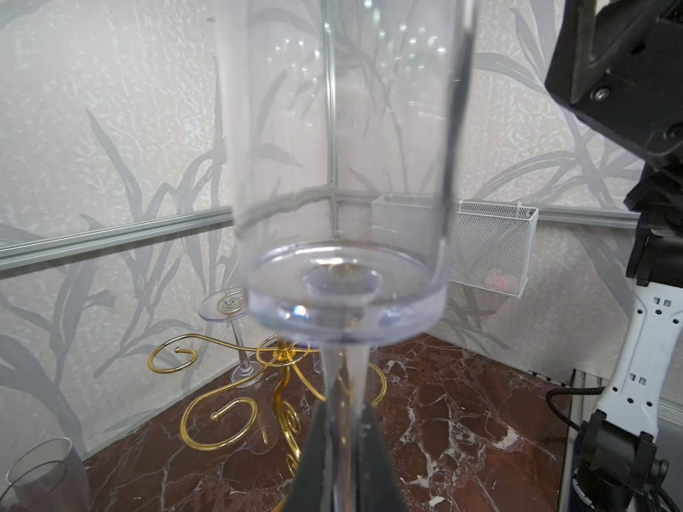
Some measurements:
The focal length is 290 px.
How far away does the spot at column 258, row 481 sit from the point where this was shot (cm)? 51.0 cm
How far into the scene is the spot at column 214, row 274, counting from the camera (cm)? 74.9 cm
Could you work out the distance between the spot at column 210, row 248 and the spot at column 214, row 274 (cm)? 6.5 cm
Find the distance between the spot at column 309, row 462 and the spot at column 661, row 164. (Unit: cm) 19.7 cm
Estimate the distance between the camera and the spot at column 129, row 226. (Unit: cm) 56.1 cm
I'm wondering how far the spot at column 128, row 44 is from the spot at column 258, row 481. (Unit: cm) 78.1 cm
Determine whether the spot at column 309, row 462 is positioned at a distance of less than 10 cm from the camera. yes
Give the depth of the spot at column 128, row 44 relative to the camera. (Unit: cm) 54.1 cm
